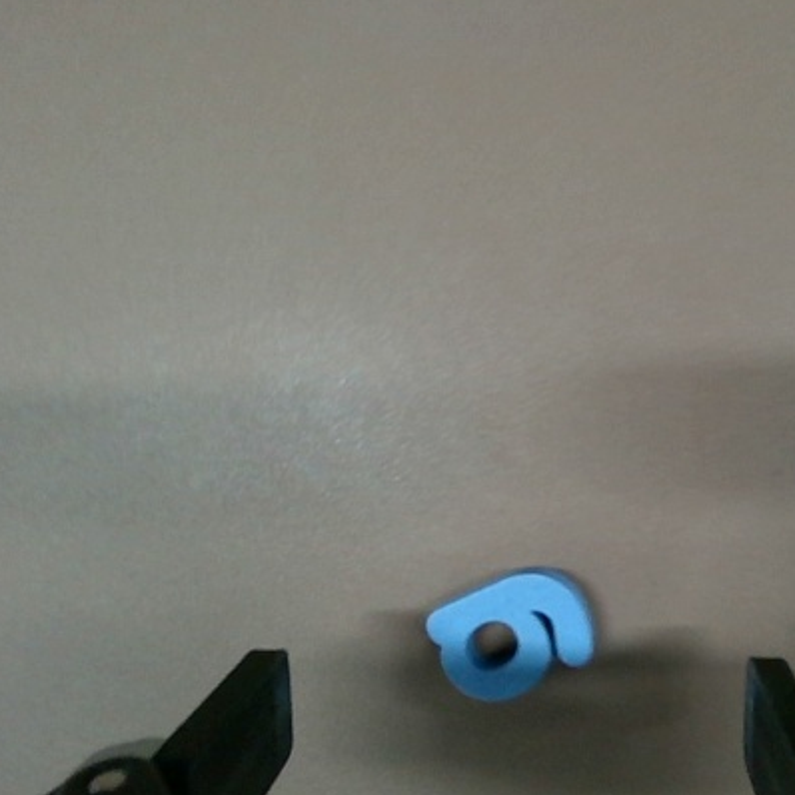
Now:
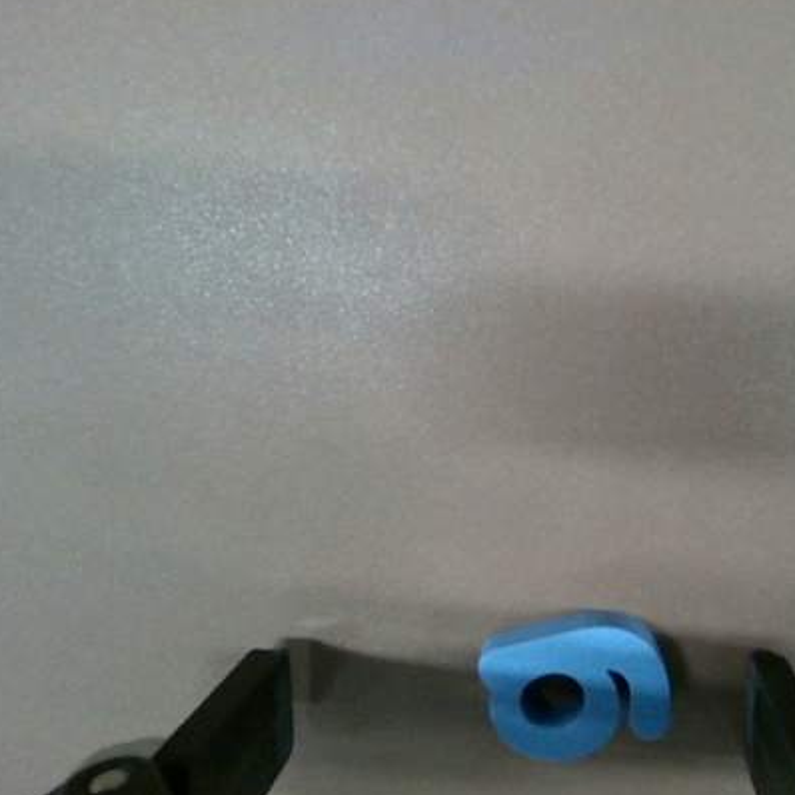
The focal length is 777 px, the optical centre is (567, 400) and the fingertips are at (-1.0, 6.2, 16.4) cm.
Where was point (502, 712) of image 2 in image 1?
[451, 661]
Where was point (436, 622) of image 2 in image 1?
[393, 596]
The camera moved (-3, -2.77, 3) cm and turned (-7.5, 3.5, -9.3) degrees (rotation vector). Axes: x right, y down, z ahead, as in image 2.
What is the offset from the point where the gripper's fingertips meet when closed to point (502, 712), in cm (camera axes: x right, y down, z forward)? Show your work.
Match in image 1: (451, 661)
Lens distortion: small
With the camera's turn undone = (451, 661) rotated by (7.5, -3.5, 9.3) degrees = (375, 530)
Shift in y = 530 - 712 = -182 px
Pixels from centre = 530 - 400 = 130 px
Depth = (focal length × move down - pixels from centre × move ahead) / shift = (777 × (-2.77) - 130 × 3) / (-182) = (-2152.29 - 390) / (-182) = -2542.29 / (-182) = 14.0 cm
Right of the camera = (x - centre x) × depth / focal length = (502 - 567) × 14.0 / 777 = -1.2 cm
Down from the camera = (y - centre y) × depth / focal length = (712 - 400) × 14.0 / 777 = 5.6 cm
Offset = (right, down, depth) - fingertips = (-1.2, 5.6, 14.0) - (-1.0, 6.2, 16.4) = (-0.2, -0.6, -2.4) cm
If I closed now, would that point be between the fingertips? yes
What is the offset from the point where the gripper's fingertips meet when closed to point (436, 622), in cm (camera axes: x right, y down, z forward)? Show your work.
Match in image 1: (393, 596)
Lens distortion: small
With the camera's turn undone = (393, 596) rotated by (7.5, -3.5, 9.3) degrees = (326, 459)
Shift in y = 459 - 622 = -163 px
Pixels from centre = 459 - 400 = 59 px
Depth = (focal length × move down - pixels from centre × move ahead) / shift = (777 × (-2.77) - 59 × 3) / (-163) = (-2152.29 - 177) / (-163) = -2329.29 / (-163) = 14.3 cm
Right of the camera = (x - centre x) × depth / focal length = (436 - 567) × 14.3 / 777 = -2.4 cm
Down from the camera = (y - centre y) × depth / focal length = (622 - 400) × 14.3 / 777 = 4.1 cm
Offset = (right, down, depth) - fingertips = (-2.4, 4.1, 14.3) - (-1.0, 6.2, 16.4) = (-1.4, -2.1, -2.1) cm
If I closed now, would that point be between the fingertips? no
